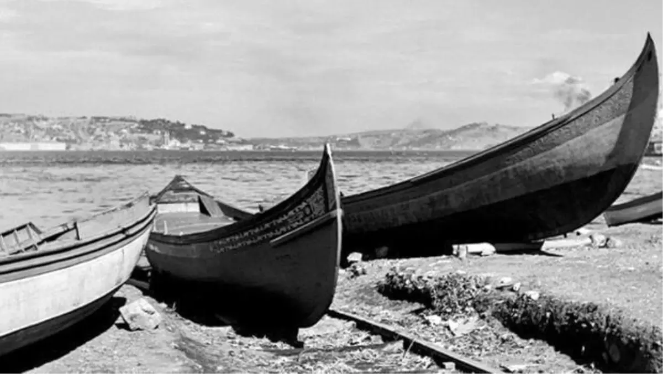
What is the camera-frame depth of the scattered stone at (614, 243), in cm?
1398.4
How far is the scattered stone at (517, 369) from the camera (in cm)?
812.5
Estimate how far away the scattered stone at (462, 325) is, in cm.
977.3
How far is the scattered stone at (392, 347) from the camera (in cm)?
939.8
